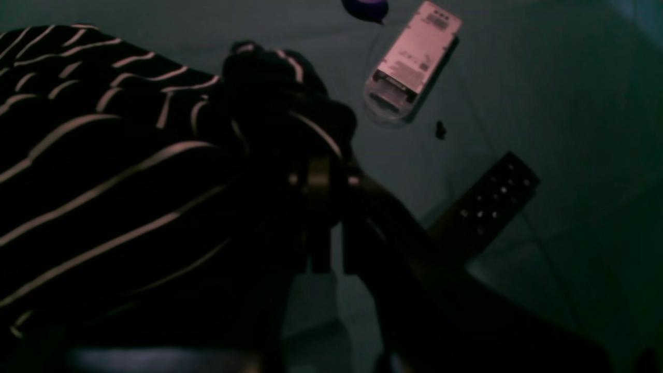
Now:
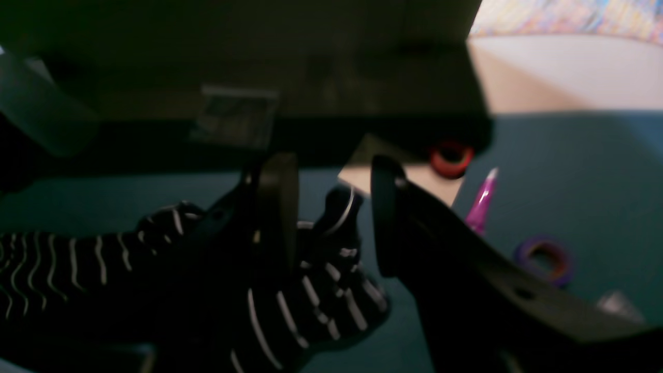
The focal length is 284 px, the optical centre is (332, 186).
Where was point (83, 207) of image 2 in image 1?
out of view
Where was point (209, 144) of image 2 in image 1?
out of view
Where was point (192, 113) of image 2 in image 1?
out of view
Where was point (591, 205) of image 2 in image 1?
out of view
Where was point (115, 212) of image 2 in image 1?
out of view
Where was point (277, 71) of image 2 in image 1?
out of view
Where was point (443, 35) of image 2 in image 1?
out of view
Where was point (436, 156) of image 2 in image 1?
out of view
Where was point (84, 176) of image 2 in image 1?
out of view
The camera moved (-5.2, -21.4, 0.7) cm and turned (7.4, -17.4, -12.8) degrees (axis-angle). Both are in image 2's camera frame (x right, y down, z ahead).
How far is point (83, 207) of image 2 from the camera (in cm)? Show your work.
In image 1: out of view, so can't triangulate
Depth by eye ≈ 33.3 cm
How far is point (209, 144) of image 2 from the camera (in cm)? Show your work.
In image 1: out of view, so can't triangulate
Depth by eye ≈ 37.1 cm
